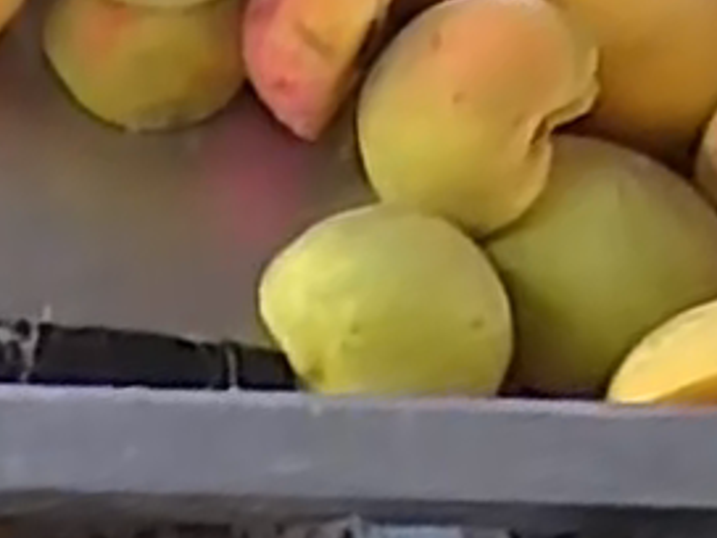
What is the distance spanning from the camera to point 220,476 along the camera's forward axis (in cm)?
34.5

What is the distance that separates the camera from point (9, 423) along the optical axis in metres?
0.338

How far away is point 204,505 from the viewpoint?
0.345 meters

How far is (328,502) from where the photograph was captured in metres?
0.348

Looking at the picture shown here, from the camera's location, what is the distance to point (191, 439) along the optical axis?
34.6 cm

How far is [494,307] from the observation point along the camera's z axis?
0.392 m

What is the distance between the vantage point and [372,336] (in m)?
0.377

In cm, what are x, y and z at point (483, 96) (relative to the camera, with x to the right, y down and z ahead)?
(2.6, -3.7, 40.0)

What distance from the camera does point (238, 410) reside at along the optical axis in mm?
349

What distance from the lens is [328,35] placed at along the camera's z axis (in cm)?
41.1
